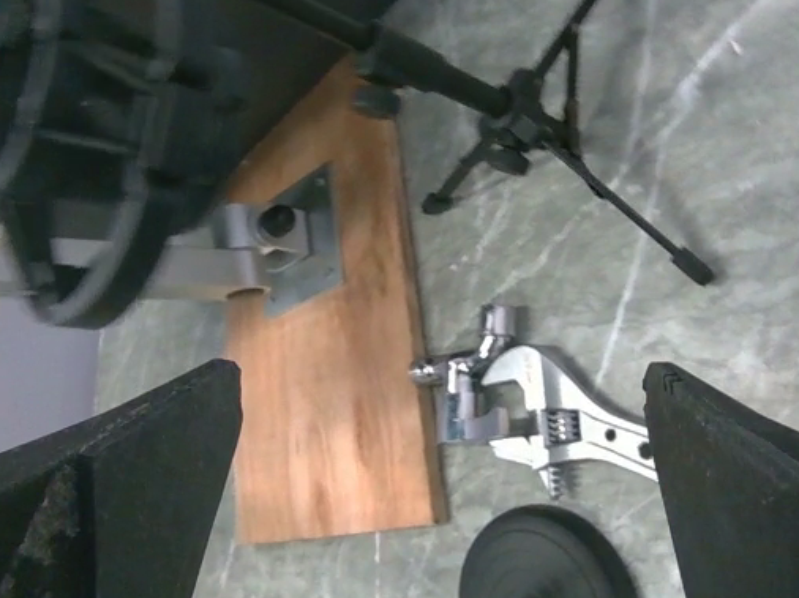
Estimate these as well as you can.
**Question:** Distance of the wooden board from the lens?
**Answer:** around 48.2 cm

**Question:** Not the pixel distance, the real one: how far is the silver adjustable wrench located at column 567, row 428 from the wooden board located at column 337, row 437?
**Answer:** around 19.0 cm

